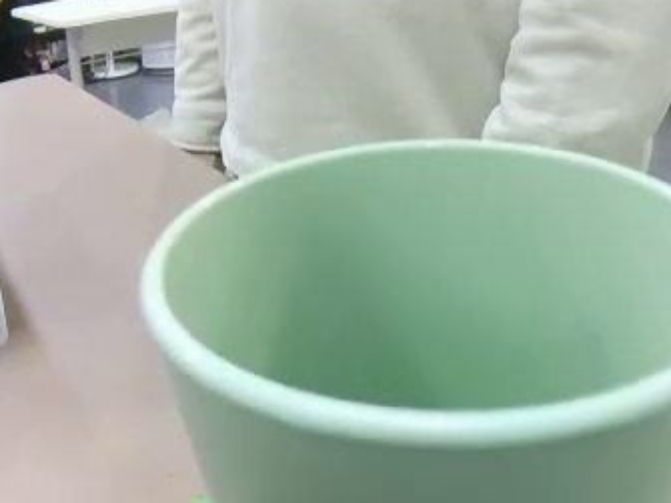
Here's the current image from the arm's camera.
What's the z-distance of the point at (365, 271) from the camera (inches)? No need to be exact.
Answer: About 5 inches
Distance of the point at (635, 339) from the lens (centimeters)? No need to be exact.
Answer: About 11 centimeters
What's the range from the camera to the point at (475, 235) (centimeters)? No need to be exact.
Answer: About 13 centimeters
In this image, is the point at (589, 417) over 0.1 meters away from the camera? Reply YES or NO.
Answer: NO
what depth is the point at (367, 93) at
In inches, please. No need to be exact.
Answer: About 19 inches
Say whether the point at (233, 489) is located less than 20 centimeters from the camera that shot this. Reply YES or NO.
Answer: YES
